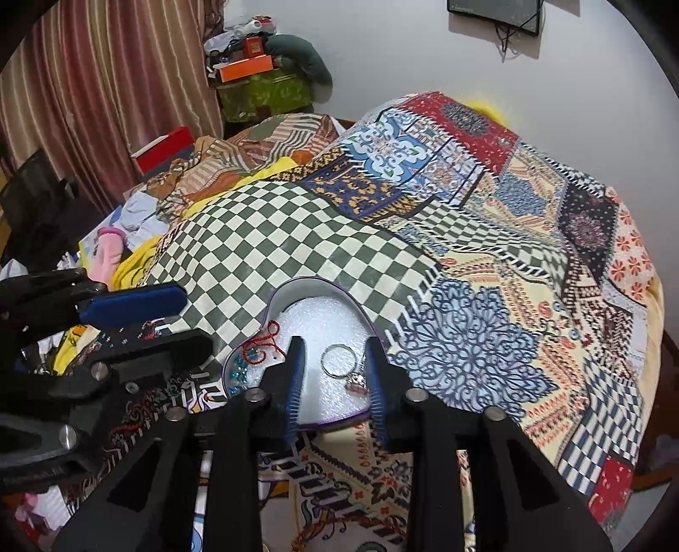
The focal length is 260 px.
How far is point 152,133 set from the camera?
1159 mm

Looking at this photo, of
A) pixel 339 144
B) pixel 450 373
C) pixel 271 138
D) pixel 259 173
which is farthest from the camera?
pixel 271 138

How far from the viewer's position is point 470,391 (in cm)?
14.6

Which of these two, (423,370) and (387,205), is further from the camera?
(387,205)

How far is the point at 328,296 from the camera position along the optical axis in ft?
0.60

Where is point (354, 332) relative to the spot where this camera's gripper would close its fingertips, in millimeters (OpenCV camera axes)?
(13, -4, 33)

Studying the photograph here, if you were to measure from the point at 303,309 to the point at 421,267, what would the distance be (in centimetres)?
9.8

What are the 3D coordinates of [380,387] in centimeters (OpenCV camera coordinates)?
(1.7, 3.6, 8.3)

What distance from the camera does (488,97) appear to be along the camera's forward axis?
796 millimetres

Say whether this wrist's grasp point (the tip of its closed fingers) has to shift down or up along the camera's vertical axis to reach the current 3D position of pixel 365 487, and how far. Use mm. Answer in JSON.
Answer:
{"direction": "down", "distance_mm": 70}

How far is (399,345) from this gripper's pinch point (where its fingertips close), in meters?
0.07

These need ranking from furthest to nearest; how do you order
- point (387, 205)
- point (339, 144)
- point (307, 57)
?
point (307, 57)
point (339, 144)
point (387, 205)

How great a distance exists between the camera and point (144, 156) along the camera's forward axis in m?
0.79

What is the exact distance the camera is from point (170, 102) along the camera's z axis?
3.685 feet

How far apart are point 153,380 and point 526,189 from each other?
0.57 metres

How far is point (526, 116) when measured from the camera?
73.5 cm

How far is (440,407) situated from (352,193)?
0.845 ft

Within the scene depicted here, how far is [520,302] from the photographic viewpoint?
0.613 ft

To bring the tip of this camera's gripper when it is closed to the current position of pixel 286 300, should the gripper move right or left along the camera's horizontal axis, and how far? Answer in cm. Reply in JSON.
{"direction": "left", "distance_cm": 3.2}

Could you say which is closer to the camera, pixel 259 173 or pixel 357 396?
pixel 357 396

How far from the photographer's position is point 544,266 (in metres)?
0.20

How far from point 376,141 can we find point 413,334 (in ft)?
1.05

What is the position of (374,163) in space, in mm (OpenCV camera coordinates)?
(63, -173, 357)

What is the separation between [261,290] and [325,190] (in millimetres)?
136

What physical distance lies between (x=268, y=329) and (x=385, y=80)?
1437 mm

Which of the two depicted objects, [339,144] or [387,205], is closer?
[387,205]

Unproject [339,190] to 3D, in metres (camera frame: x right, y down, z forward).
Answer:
(0.010, -0.102, 0.284)
